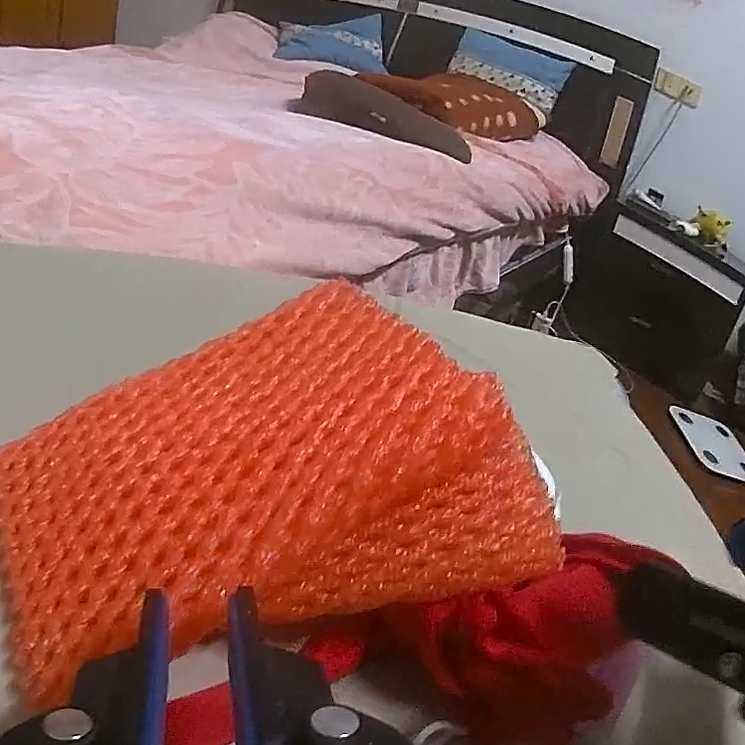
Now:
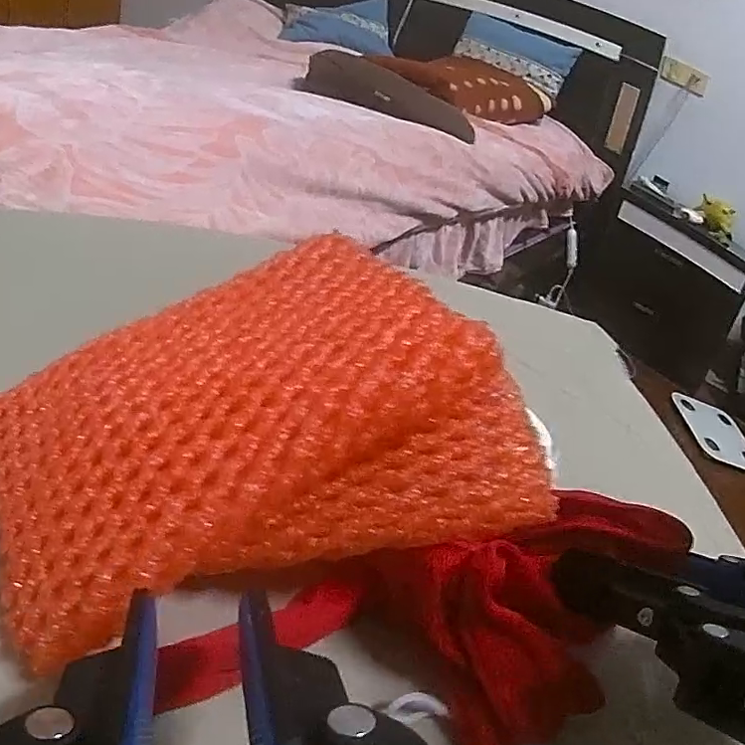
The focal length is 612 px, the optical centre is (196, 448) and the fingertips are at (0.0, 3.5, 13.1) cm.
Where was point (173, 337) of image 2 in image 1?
[182, 393]
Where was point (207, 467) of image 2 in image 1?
[221, 532]
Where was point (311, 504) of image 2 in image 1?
[322, 561]
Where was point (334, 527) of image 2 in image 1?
[344, 583]
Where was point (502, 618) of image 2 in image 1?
[505, 651]
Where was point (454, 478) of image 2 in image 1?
[462, 533]
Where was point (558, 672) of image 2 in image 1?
[559, 699]
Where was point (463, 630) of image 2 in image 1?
[466, 663]
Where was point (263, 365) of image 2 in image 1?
[274, 426]
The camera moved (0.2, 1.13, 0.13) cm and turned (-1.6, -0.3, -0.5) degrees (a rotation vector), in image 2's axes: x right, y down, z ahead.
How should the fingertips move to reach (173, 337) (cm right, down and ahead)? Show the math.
Match in image 1: (182, 393)
Lens distortion: small
Corrected for the turn = (182, 393) rotated by (1.6, 0.3, 0.5) degrees = (186, 376)
Parallax in y = 376 - 337 = 39 px
Pixels from centre = 376 - 448 = -72 px
Depth = (focal length * move down - pixels from centre * move ahead) / parallax = (612 * 1.13 - (-72) * 0.13) / 39 = (691.56 - (-9.36)) / 39 = 700.92 / 39 = 18.0 cm
Right of the camera = (x - centre x) * depth / focal length = (173 - 196) * 18.0 / 612 = -0.7 cm
Down from the camera = (y - centre y) * depth / focal length = (337 - 448) * 18.0 / 612 = -3.3 cm
Offset = (right, down, depth) - fingertips = (-0.7, -3.3, 18.0) - (0.0, 3.5, 13.1) = (-0.7, -6.8, 4.9) cm
Would the fingertips close on that exact spot? no
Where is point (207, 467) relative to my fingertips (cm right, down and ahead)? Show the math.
Match in image 1: (221, 532)
Lens distortion: small
Corrected for the turn = (221, 532) rotated by (1.6, 0.3, 0.5) degrees = (223, 515)
Parallax in y = 515 - 467 = 48 px
Pixels from centre = 515 - 448 = 67 px
Depth = (focal length * move down - pixels from centre * move ahead) / parallax = (612 * 1.13 - 67 * 0.13) / 48 = (691.56 - 8.71) / 48 = 682.85 / 48 = 14.2 cm
Right of the camera = (x - centre x) * depth / focal length = (207 - 196) * 14.2 / 612 = 0.3 cm
Down from the camera = (y - centre y) * depth / focal length = (467 - 448) * 14.2 / 612 = 0.4 cm
Offset = (right, down, depth) - fingertips = (0.3, 0.4, 14.2) - (0.0, 3.5, 13.1) = (0.3, -3.1, 1.1) cm
Would the fingertips close on that exact spot? no
